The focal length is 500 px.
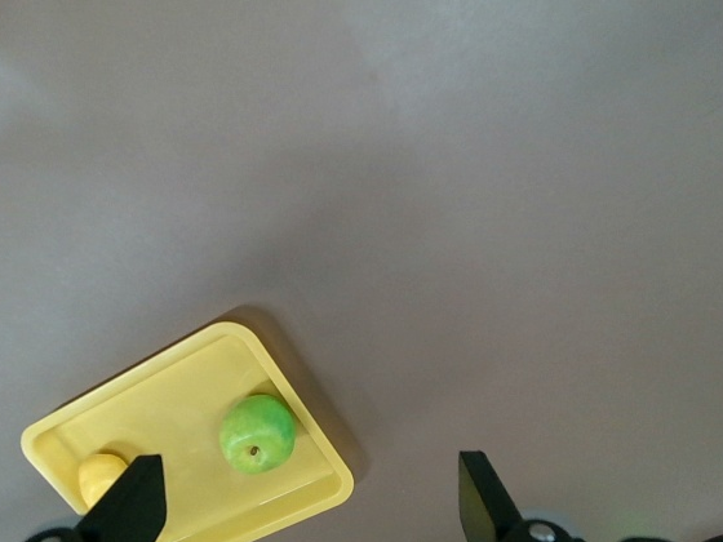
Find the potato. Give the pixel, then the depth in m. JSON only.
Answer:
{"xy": [101, 475], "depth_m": 0.565}

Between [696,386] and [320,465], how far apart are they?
17.06 inches

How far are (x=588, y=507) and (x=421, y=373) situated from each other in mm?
279

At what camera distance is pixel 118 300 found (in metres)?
0.54

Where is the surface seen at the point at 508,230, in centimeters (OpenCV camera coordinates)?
(14.6, -4.0, 50.4)

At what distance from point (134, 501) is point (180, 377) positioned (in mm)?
468

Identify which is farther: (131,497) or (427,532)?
(427,532)

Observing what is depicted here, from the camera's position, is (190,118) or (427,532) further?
(427,532)

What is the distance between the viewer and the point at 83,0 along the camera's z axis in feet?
1.46

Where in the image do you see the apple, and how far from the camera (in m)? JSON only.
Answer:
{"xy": [257, 434], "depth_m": 0.505}

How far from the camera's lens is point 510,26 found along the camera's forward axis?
1.460 feet

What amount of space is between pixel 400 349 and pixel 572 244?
207 millimetres

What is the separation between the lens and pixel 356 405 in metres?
0.57

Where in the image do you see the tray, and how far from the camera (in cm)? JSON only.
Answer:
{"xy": [174, 395], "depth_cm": 57.2}

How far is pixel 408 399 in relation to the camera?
569 millimetres

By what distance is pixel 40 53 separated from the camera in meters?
0.46

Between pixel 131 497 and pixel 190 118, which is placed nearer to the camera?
pixel 131 497

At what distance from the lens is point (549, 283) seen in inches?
20.47

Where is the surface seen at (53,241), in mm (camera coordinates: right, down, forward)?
(-329, -31, 520)

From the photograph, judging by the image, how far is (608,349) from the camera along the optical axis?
54.2 cm
